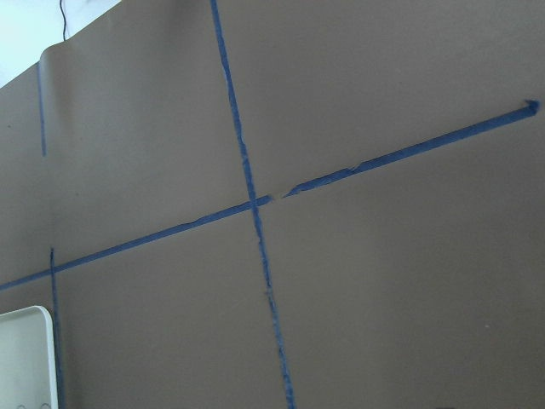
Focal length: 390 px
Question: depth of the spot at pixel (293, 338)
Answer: 17.4 inches.

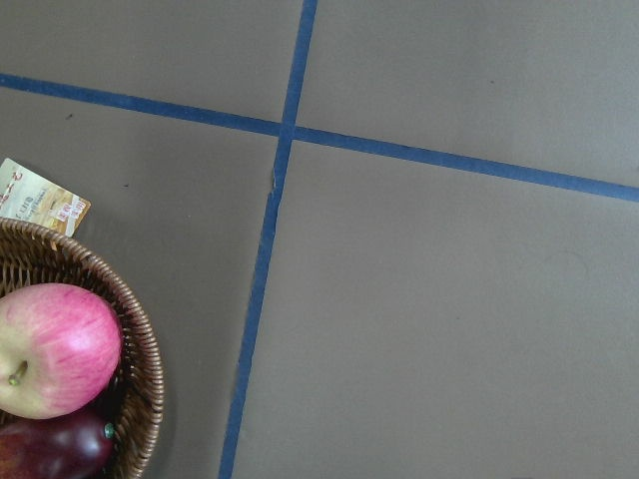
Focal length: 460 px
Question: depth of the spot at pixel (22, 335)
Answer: 10.3 inches.

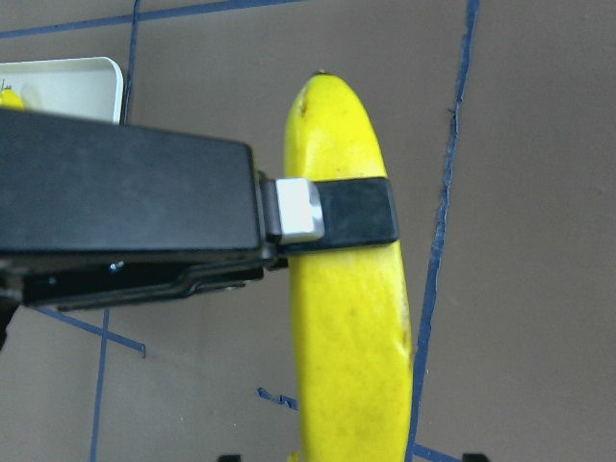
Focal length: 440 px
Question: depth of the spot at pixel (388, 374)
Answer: 5.5 inches.

